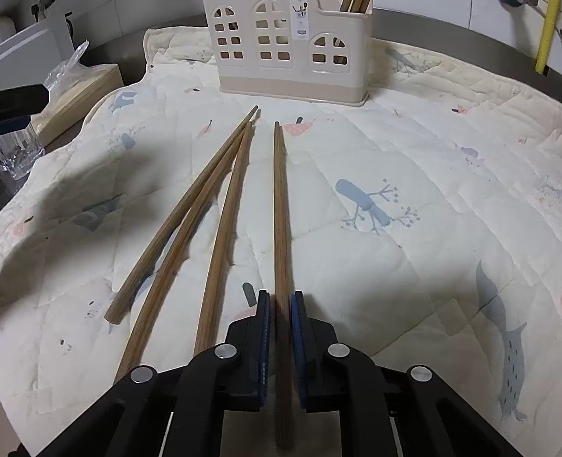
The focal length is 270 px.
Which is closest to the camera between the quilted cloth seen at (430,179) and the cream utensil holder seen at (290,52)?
The quilted cloth

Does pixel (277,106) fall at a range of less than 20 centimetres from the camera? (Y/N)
N

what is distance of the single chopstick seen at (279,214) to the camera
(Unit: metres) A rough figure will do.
0.17 metres

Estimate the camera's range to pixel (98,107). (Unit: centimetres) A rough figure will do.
33 centimetres

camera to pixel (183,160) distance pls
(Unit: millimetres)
221 millimetres

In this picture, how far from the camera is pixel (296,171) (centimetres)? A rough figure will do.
20 centimetres

